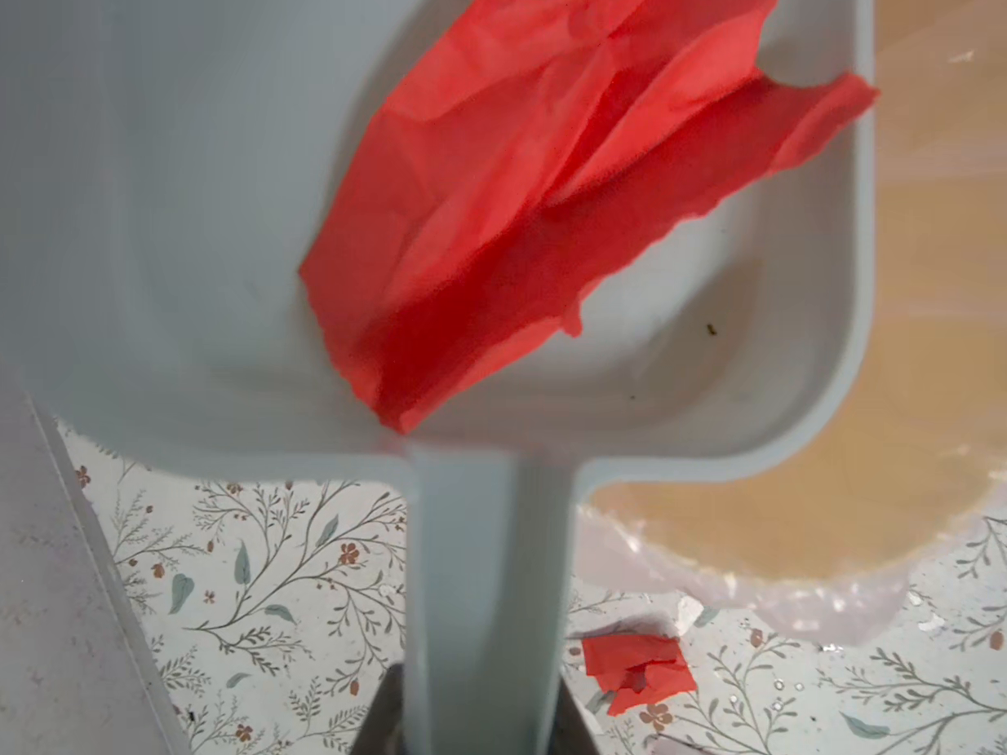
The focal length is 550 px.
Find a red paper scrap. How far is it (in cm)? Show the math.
Pixel: (640, 667)
Edge pixels: (594, 679), (680, 652)
Size in the image = √((680 - 594)² + (679 - 652)²) = 90 px
Actual size ≈ 6.0 cm
Depth = focal length × actual size / size in the image = 550 × 6.0 / 90 = 36.7 cm
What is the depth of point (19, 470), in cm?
49.3
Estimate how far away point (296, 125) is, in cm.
8.3
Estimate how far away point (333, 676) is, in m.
0.419
